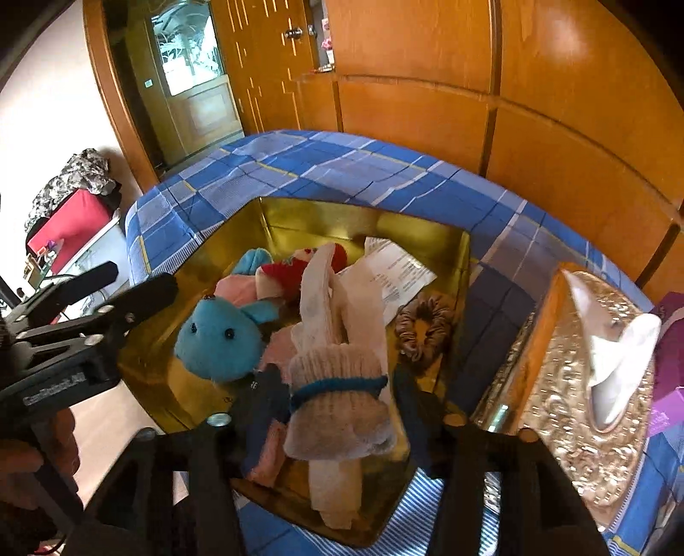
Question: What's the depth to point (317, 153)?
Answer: 507 millimetres.

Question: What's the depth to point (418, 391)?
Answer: 92 millimetres.

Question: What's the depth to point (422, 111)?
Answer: 402 millimetres.

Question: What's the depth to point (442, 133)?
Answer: 406 millimetres.

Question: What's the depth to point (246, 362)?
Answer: 190 millimetres.

